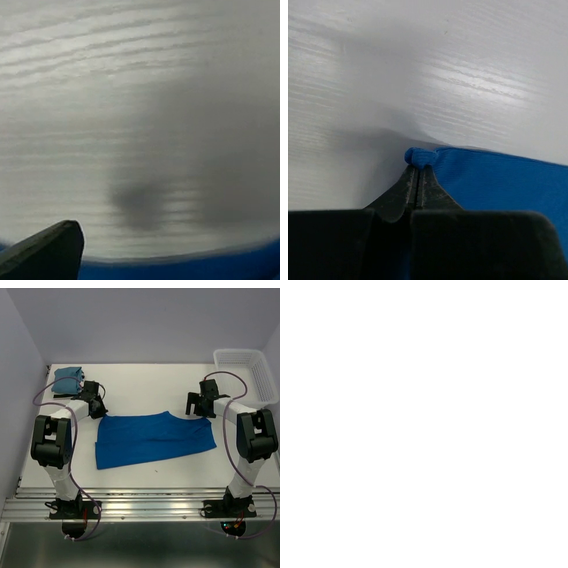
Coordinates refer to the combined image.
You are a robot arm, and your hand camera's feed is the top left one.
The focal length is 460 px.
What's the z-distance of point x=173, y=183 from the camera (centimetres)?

16.2

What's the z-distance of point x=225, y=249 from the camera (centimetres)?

16.3

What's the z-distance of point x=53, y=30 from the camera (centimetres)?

16.1

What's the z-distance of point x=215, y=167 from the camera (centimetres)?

15.7

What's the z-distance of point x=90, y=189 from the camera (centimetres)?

17.2

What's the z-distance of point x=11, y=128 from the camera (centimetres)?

17.4

